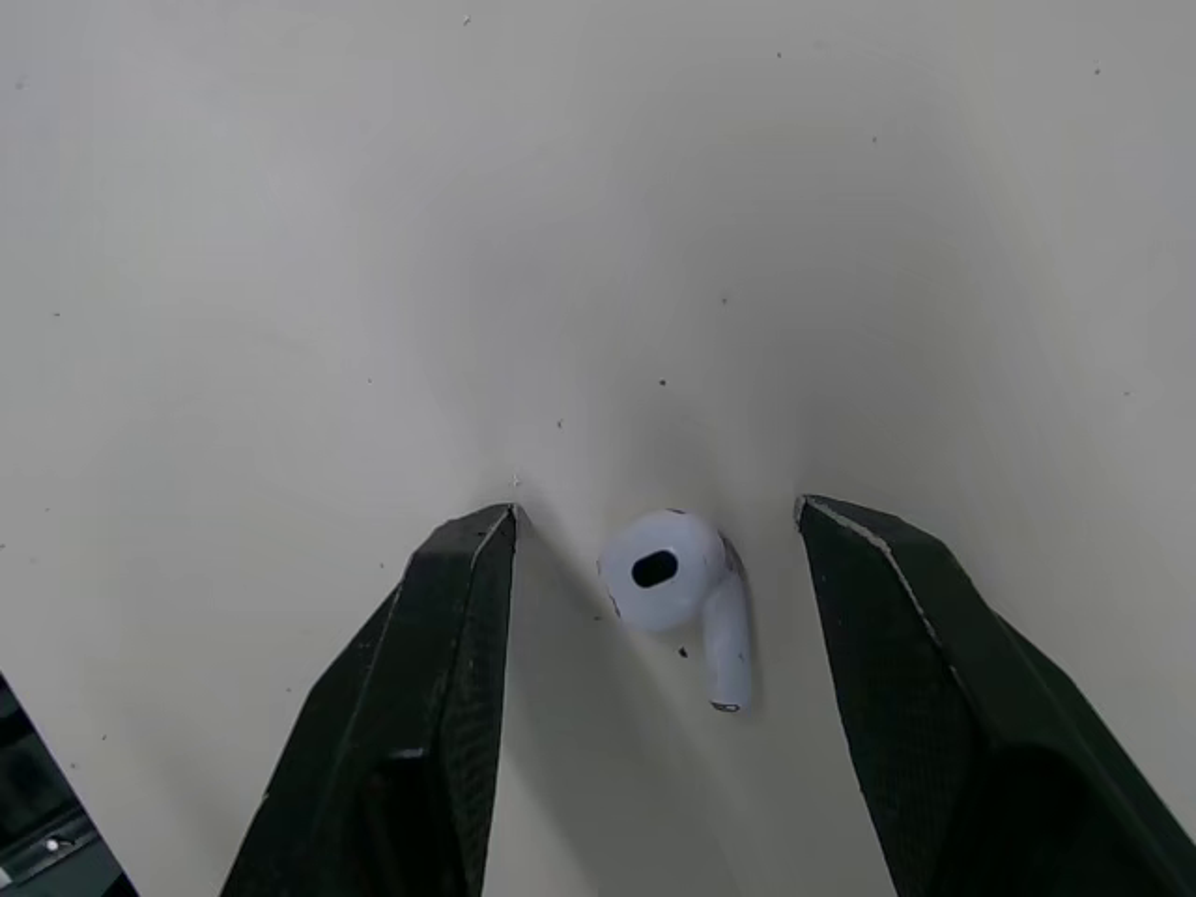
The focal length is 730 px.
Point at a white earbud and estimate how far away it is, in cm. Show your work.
Position in the image: (666, 569)
Edge pixels: (625, 530), (750, 656)
Span in pixels = sqrt((750 - 625)**2 + (656 - 530)**2) = 177 px
True span ~ 2.5 cm
Depth = focal length * true span / span in pixels = 730 * 2.5 / 177 = 10.3 cm
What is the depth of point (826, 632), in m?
0.091
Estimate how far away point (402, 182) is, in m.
0.099
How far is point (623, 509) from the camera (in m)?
0.103
